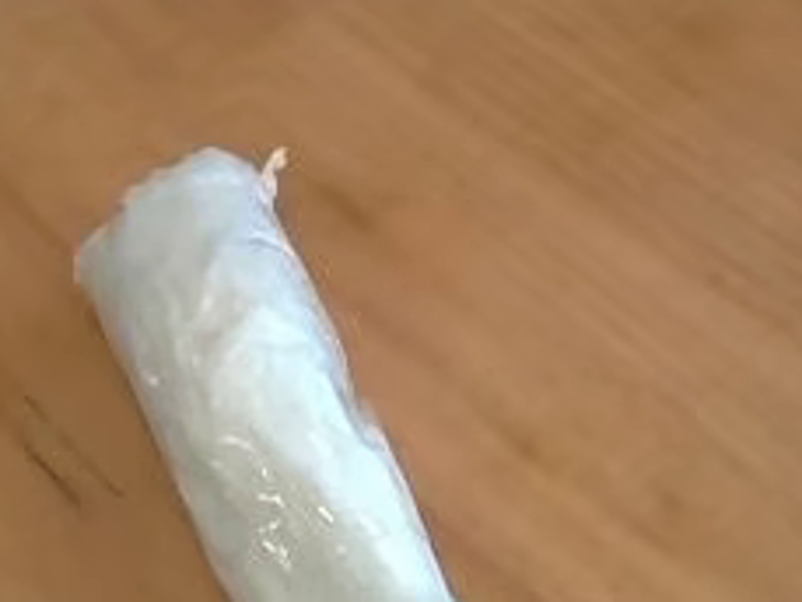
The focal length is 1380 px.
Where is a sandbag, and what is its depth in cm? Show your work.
Position in the image: (267, 470)
Edge pixels: (174, 479), (363, 405)
Size in the image = √((363 - 174)² + (479 - 405)²) = 203 px
Physical size ≈ 4.1 cm
Depth = focal length · physical size / size in the image = 1380 · 4.1 / 203 = 27.9 cm
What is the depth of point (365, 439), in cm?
27.2
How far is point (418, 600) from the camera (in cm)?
25.7
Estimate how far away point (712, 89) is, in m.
0.361
